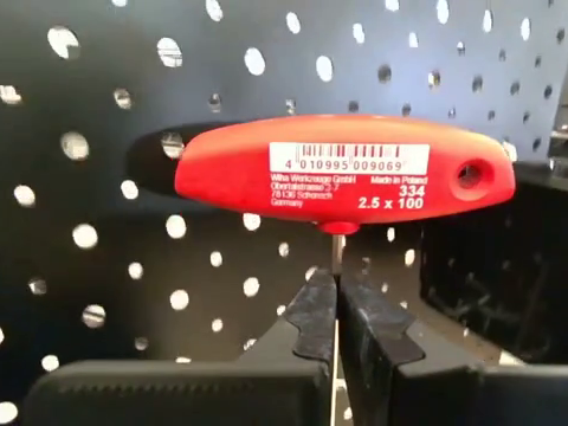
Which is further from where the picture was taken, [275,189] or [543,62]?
[543,62]

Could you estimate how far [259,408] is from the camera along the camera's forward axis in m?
0.035

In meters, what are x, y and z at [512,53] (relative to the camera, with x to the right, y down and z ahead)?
(0.122, -0.085, 0.198)

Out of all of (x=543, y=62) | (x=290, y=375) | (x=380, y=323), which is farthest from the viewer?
(x=543, y=62)

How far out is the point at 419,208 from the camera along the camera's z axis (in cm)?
9.3

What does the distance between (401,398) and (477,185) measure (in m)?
0.062

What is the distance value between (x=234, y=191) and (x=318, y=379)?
2.60 inches

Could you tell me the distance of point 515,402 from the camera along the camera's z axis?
34 millimetres

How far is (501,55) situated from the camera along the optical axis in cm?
19.7

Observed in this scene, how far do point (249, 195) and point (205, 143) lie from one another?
0.055 feet

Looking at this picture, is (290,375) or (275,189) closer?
(290,375)

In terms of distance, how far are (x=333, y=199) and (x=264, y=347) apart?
4.3cm

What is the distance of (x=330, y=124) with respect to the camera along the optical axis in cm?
9.1

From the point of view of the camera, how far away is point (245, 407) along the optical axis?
0.035 meters

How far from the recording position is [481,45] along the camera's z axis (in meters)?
0.184

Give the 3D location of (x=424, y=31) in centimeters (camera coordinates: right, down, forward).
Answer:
(6.1, -7.8, 16.2)

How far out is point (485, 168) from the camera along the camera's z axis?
9.4 cm

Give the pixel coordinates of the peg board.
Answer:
(59, 247)
